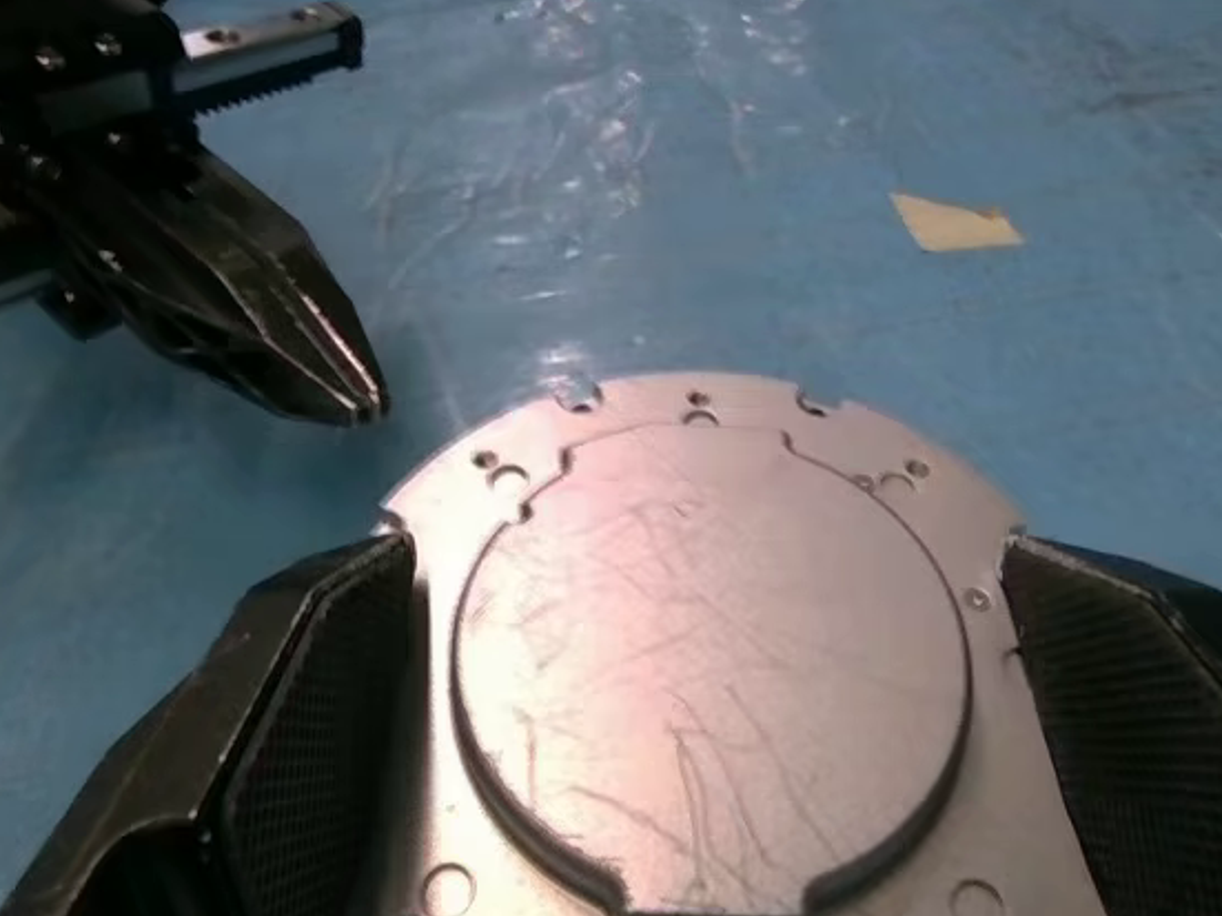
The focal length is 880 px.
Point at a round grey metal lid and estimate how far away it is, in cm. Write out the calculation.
Position in the image: (724, 713)
Endpoints: (415, 694), (1030, 694)
Size in pixels = 1030 − 415 = 615 px
Physical size ≈ 6.3 cm
Depth = focal length × physical size ÷ size in pixels = 880 × 6.3 ÷ 615 = 9.0 cm
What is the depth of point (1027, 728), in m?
0.086
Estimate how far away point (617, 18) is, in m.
0.341
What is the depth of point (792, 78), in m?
0.292
